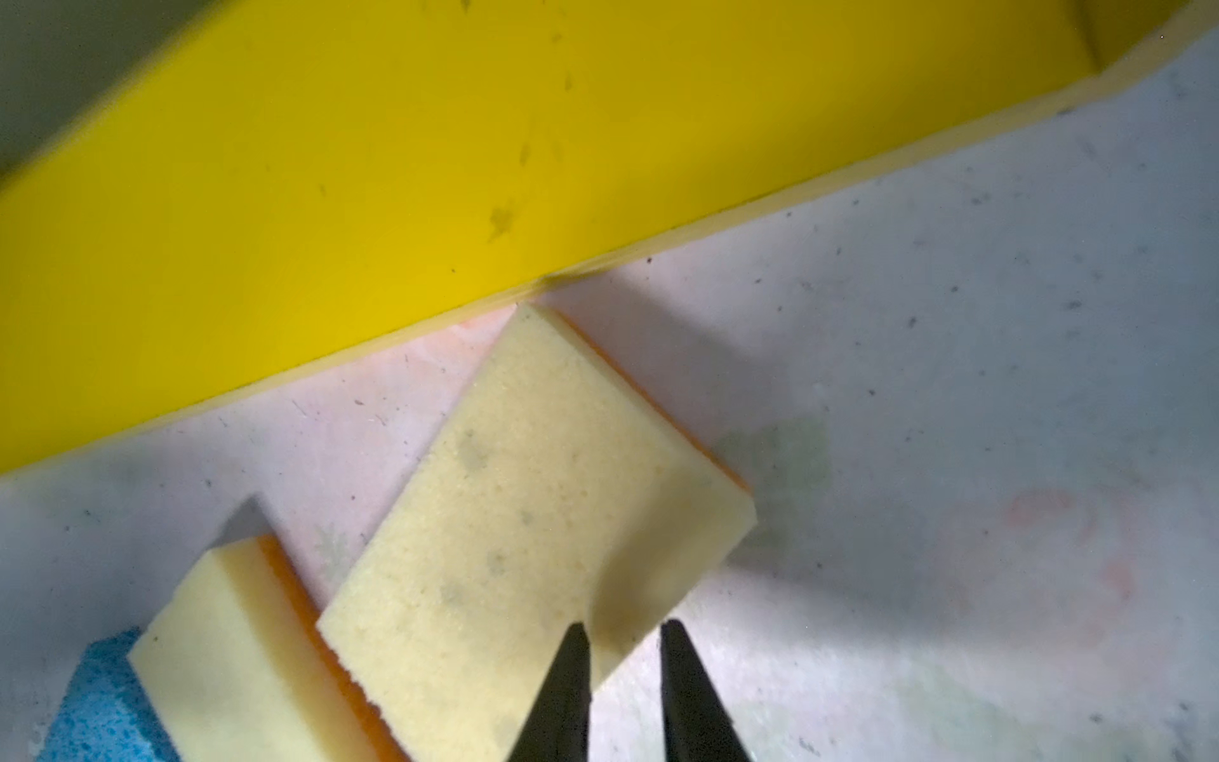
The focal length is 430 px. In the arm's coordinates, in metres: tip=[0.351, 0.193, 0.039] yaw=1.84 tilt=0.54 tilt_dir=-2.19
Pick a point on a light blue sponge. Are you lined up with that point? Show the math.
Light blue sponge: at (120, 715)
Where the gripper would land: (623, 631)
Gap right in the picture ≈ -0.221 m
Gap up in the picture ≈ -0.076 m
Picture right, in the arm's axes = (cos(yaw), sin(yaw)) = (cos(1.84), sin(1.84)) = (-0.266, 0.964)
Picture up, in the arm's axes = (-sin(yaw), cos(yaw)) = (-0.964, -0.266)
Move = gap right × picture right + gap up × picture up = -0.221 × (-0.266, 0.964) + (-0.076) × (-0.964, -0.266) = (0.132, -0.193) m
Goal = tip + move = (0.351, 0.193) + (0.132, -0.193) = (0.483, 0.000) m
Distance to move = √(0.132² + (-0.193)²) = 0.234 m
Lined up (within 0.02 m)? 0.234 ≥ 0.02, so no
